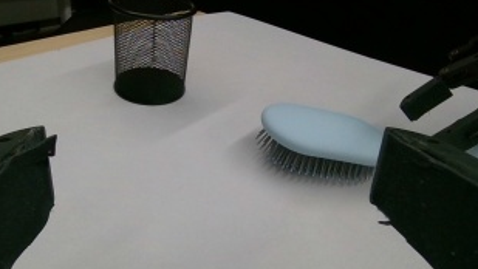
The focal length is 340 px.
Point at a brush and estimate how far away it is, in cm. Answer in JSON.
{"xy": [319, 143], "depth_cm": 28.5}
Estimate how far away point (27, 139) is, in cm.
7.8
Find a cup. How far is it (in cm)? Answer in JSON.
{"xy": [143, 36], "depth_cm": 32.0}
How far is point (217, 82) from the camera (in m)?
0.432
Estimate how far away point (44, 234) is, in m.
0.219
